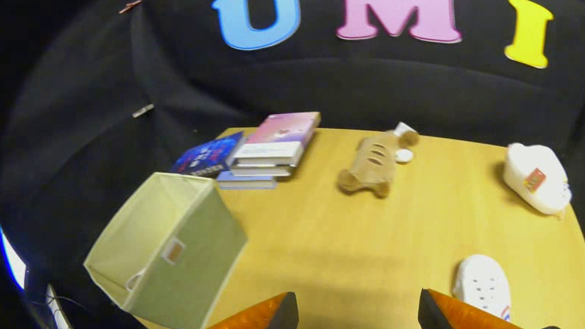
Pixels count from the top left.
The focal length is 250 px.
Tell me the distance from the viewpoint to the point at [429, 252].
Around 35cm.
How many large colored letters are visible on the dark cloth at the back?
There are four large colored letters.
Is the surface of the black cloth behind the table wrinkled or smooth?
Wrinkled
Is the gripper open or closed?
The gripper is open.
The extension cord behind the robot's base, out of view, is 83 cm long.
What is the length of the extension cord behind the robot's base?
83 cm
